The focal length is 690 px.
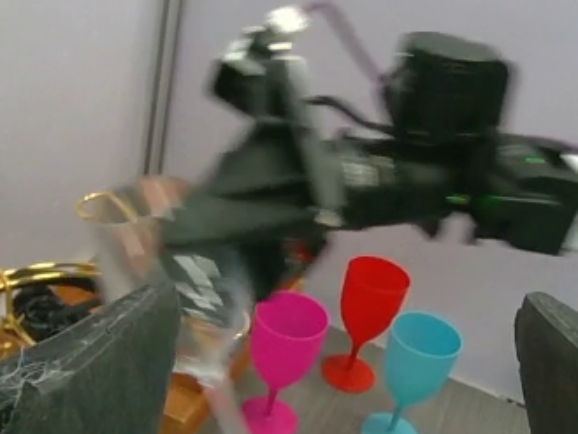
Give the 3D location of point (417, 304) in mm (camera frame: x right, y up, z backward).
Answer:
(194, -133, -1028)

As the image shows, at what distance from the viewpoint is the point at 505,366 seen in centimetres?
100.7

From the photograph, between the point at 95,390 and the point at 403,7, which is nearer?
the point at 95,390

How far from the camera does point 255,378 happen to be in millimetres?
903

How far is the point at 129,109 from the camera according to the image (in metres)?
1.034

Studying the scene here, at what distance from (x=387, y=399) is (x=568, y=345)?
841 millimetres

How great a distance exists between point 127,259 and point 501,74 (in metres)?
0.234

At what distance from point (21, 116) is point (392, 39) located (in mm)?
468

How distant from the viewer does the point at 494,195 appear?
41.4 centimetres

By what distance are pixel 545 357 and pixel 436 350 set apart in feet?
2.316

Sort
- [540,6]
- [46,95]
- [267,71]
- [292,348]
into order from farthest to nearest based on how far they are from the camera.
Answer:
[46,95], [540,6], [292,348], [267,71]

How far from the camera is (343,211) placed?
0.402 m

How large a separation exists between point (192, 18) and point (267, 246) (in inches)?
27.30

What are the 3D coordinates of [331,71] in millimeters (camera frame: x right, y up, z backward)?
(60, 201, -952)

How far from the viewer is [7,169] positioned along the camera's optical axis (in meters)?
0.853

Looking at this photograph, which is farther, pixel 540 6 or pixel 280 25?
pixel 540 6

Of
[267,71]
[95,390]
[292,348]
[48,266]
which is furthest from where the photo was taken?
[292,348]

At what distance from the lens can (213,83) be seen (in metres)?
0.455

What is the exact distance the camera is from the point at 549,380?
11.9 cm

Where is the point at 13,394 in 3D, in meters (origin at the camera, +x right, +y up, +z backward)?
(-0.034, -0.022, -0.089)

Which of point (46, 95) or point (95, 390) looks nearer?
point (95, 390)

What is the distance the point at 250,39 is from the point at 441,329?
1.597 ft

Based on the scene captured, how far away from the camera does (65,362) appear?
101mm
